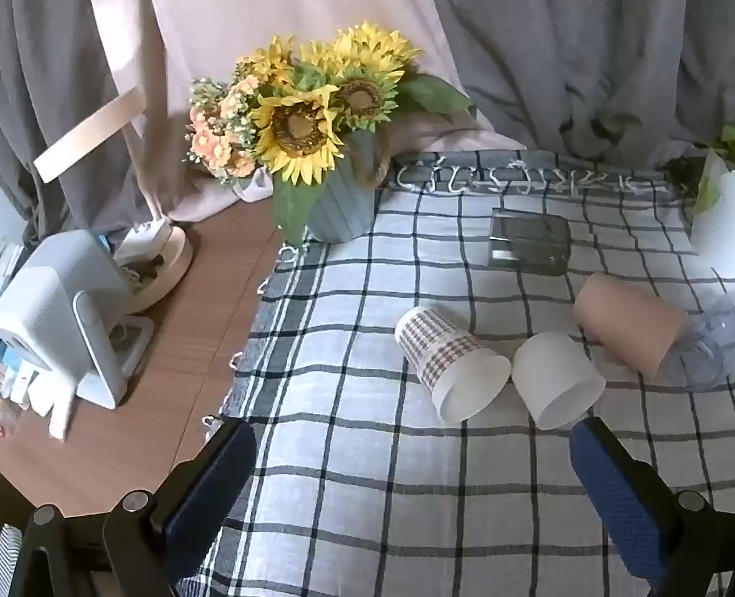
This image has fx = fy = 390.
The estimated depth of point [381, 210] from the camera is 0.558 m.
The estimated depth of point [697, 89] from the camera is 0.346 m.
The estimated depth of point [642, 170] from the camera is 0.464 m.
The estimated depth of point [206, 100] from the camera is 0.333 m.
The estimated depth of point [593, 115] from the camera is 0.442 m.
The estimated depth of point [200, 519] from the camera is 0.070 m.
The camera sees point [368, 469] at a depth of 0.307 m.
